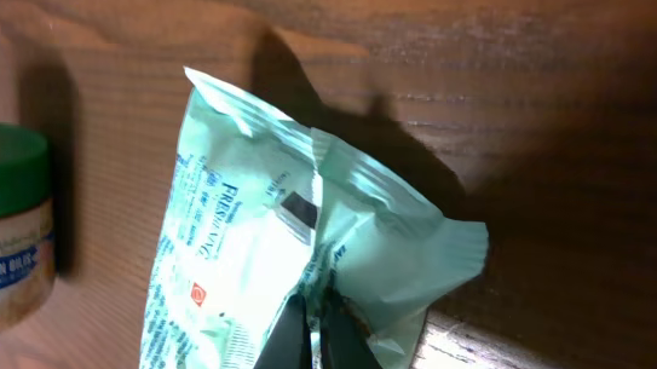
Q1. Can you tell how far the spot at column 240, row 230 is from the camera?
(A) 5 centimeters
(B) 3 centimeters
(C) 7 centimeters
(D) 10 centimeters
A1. D

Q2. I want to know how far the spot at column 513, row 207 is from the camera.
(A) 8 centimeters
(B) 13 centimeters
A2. A

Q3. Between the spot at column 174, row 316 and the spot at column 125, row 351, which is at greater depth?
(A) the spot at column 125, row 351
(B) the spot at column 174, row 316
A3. A

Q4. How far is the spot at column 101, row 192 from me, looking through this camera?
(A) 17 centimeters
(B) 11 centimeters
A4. A

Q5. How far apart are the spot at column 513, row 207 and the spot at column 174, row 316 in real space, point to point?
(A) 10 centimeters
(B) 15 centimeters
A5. A

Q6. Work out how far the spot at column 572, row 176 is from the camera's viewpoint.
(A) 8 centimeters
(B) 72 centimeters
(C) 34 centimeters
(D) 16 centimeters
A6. A

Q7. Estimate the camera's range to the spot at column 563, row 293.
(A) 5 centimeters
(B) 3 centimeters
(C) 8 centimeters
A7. C

